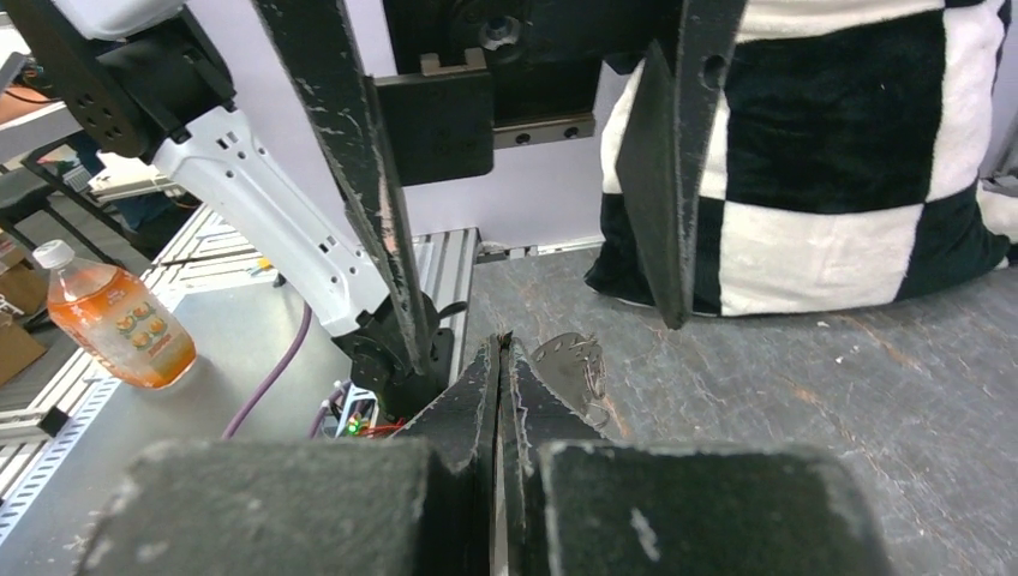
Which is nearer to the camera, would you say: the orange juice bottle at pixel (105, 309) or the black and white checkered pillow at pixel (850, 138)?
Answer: The black and white checkered pillow.
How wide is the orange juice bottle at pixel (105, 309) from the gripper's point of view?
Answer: Roughly 3.8 in.
